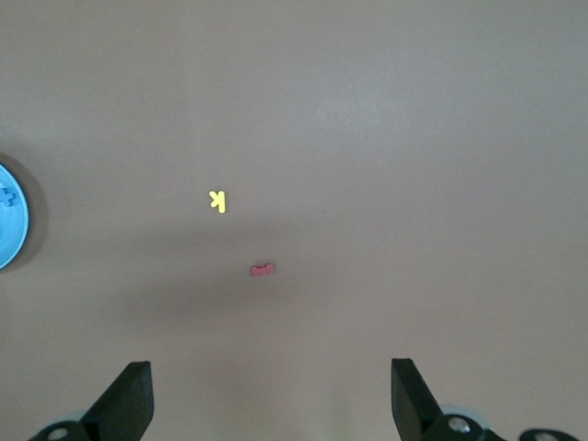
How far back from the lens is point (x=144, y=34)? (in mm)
598 mm
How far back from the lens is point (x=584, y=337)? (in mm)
672 mm
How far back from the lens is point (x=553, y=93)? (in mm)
612 mm
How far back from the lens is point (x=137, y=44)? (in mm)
600 mm
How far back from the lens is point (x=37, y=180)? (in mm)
630 mm
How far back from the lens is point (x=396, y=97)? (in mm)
612 mm
